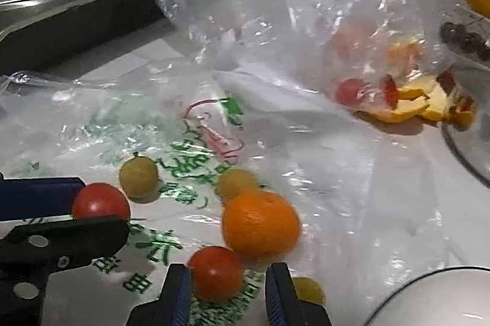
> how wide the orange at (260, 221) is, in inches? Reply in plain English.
About 1.5 inches.
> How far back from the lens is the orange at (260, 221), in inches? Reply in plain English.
6.8 inches, roughly.
